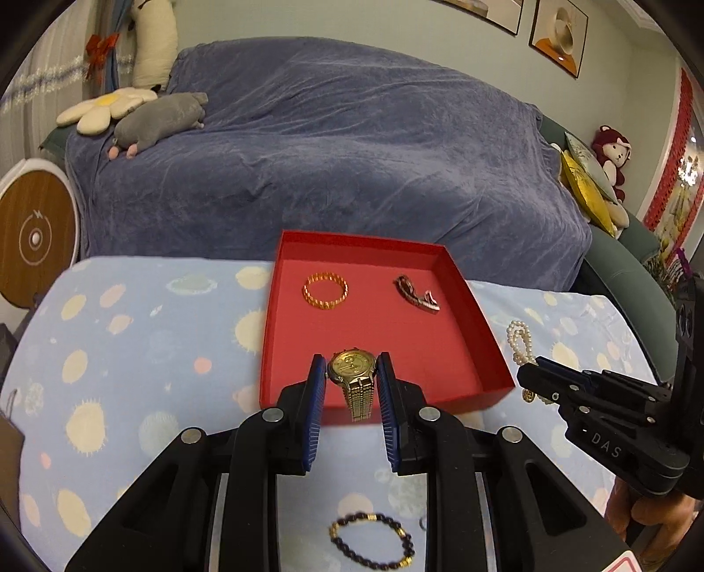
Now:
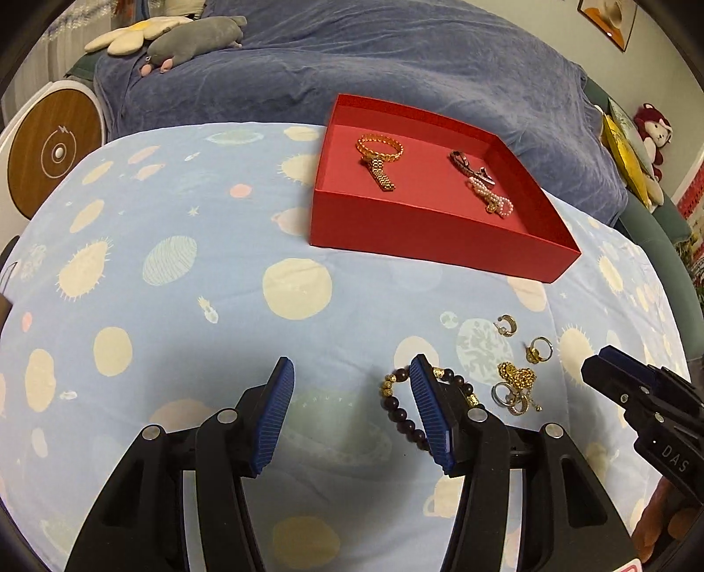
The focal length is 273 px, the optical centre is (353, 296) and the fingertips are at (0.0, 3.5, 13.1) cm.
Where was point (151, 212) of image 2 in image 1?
[132, 380]
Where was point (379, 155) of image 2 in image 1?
[323, 303]
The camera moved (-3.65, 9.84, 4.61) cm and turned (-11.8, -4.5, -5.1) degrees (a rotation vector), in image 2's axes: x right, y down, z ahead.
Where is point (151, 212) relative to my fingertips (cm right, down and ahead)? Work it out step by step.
Match in image 1: (132, 380)
Lens distortion: too large to triangulate
Estimated depth ≈ 18.9 cm
Right of the camera ≈ -18.3 cm
Down from the camera ≈ -7.6 cm
From the fingertips = (right, down, depth) - fingertips = (-18.3, -7.6, 18.9) - (0.0, 3.5, 13.1) = (-18.3, -11.1, 5.8) cm
If I closed now, would that point be between the fingertips? no
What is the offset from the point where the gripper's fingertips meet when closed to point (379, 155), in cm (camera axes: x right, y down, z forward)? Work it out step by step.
Match in image 1: (323, 303)
Lens distortion: too large to triangulate
Estimated depth ≈ 27.5 cm
Right of the camera ≈ 2.9 cm
Down from the camera ≈ -15.7 cm
From the fingertips = (right, down, depth) - fingertips = (2.9, -15.7, 27.5) - (0.0, 3.5, 13.1) = (2.9, -19.2, 14.4) cm
If I closed now, would that point be between the fingertips? no
